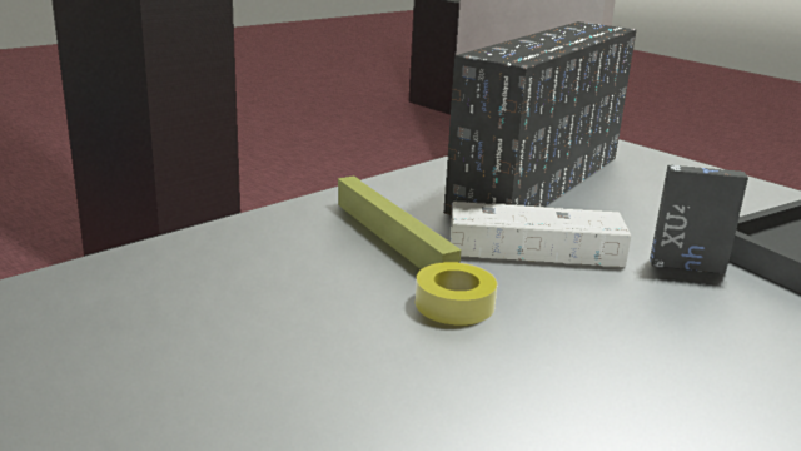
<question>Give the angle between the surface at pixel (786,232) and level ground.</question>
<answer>0 deg</answer>
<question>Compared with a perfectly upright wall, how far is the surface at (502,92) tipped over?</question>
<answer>0 deg</answer>
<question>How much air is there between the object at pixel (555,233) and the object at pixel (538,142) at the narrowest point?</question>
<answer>0.7 cm</answer>
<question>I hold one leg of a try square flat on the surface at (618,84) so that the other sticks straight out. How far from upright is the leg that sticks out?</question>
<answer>90 deg</answer>
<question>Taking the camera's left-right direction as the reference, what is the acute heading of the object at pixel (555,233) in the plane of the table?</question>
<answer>3 deg</answer>
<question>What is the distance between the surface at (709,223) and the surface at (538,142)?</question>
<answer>15.4 cm</answer>
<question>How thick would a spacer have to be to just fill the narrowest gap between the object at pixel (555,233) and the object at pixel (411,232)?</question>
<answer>1.7 cm</answer>
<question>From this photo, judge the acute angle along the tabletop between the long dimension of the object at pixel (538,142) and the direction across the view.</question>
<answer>56 deg</answer>
